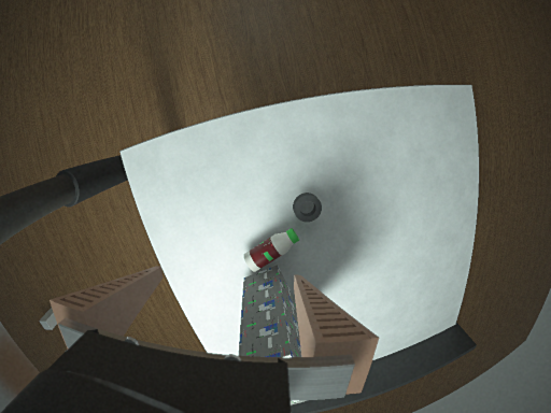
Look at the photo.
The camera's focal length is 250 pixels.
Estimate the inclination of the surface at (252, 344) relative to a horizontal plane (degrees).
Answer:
90°
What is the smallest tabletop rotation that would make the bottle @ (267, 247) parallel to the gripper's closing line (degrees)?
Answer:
36°
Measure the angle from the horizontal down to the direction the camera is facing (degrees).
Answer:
72°
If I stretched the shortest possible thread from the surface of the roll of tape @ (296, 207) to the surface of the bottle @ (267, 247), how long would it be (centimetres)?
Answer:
2 cm
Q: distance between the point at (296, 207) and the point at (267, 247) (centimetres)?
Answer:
10 cm
